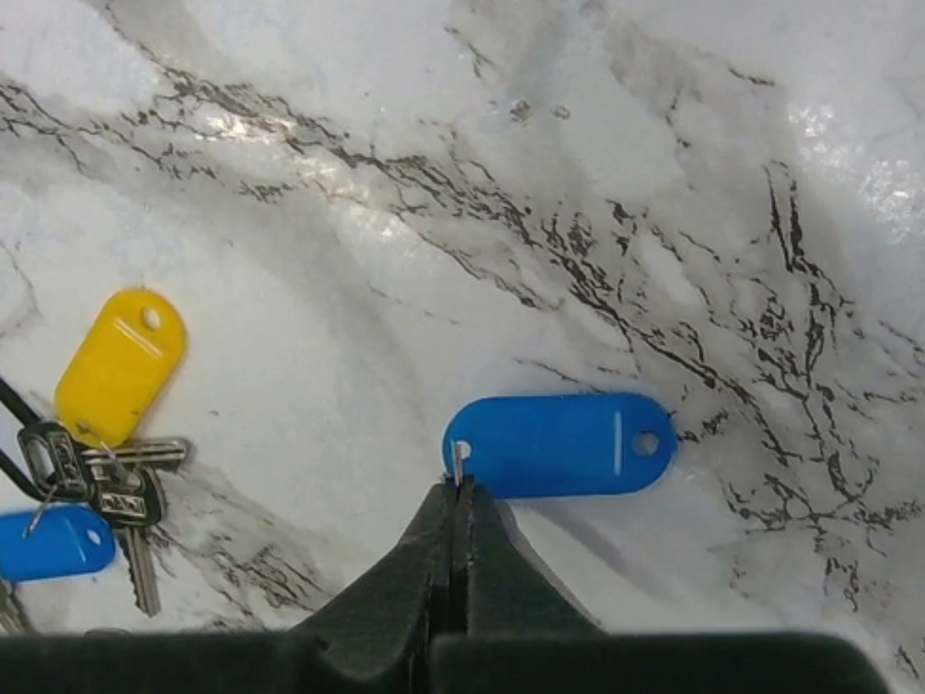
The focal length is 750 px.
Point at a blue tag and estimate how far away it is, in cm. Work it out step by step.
Pixel: (590, 442)
Edge pixels: (444, 449), (675, 441)
Size in pixels = √((675 - 444)² + (449 - 441)²) = 231 px
Real size ≈ 5.1 cm
Depth = focal length × real size / size in pixels = 750 × 5.1 / 231 = 16.6 cm
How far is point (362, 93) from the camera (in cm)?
15.0
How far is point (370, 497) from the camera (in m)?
0.187
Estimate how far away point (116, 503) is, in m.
0.207
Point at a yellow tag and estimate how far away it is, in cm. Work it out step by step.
Pixel: (131, 349)
Edge pixels: (83, 345), (157, 390)
Size in pixels = √((157 - 83)² + (390 - 345)²) = 87 px
Real size ≈ 2.2 cm
Depth = focal length × real size / size in pixels = 750 × 2.2 / 87 = 19.0 cm
